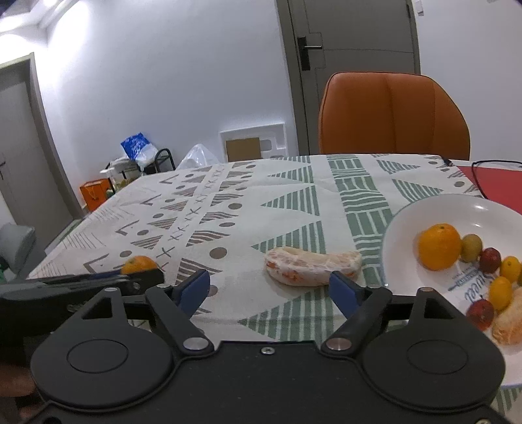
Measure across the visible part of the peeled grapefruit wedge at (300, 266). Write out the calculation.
Physical size ≈ 8.4 cm
Edge pixels: (265, 264), (360, 271)
Apparent size = √((360 - 265)² + (271 - 264)²) = 95 px
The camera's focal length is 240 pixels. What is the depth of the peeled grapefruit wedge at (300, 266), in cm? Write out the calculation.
Depth = focal length × physical size / apparent size = 240 × 8.4 / 95 = 21.2 cm
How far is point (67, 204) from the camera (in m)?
2.076
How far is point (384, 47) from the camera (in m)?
1.153
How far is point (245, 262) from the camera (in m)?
0.236
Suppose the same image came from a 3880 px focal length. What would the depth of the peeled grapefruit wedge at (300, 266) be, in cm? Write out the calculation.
Depth = focal length × physical size / apparent size = 3880 × 8.4 / 95 = 343.1 cm
